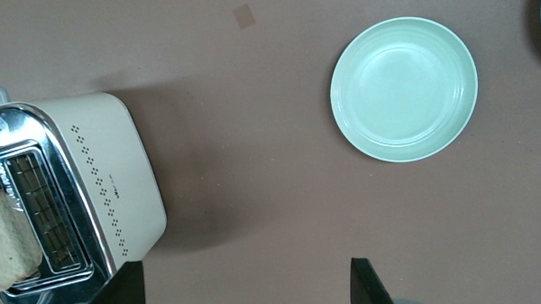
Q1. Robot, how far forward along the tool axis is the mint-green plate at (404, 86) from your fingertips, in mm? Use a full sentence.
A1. Along where the gripper points, the separation between its tips and the mint-green plate at (404, 86) is 342 mm.

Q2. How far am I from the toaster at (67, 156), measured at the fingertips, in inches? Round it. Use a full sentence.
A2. The gap from the gripper tips to the toaster at (67, 156) is around 12 in.

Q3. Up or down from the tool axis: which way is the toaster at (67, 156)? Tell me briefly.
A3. Shift up.

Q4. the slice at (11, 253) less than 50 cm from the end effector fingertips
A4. Yes

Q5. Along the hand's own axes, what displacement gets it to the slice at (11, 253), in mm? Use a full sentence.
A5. It's 278 mm to the left, 87 mm down and 211 mm forward in the gripper's frame.

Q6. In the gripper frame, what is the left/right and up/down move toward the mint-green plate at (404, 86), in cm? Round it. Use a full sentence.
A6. Move the gripper 20 cm to the right and 10 cm up.

